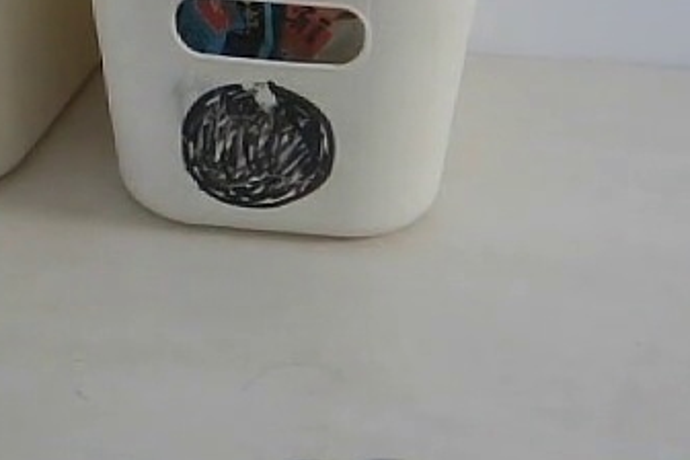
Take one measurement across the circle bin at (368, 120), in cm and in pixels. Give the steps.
Real size ≈ 15.7 cm
Edge pixels: (97, 24), (471, 24)
Apparent size = 471 − 97 = 374 px
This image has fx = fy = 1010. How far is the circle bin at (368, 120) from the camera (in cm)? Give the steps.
Depth = focal length × real size / apparent size = 1010 × 15.7 / 374 = 42.4 cm
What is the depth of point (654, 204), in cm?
52.1
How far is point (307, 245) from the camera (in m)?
0.473
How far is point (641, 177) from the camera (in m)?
0.542
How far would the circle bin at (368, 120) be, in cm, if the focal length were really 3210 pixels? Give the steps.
Depth = focal length × real size / apparent size = 3210 × 15.7 / 374 = 134.8 cm
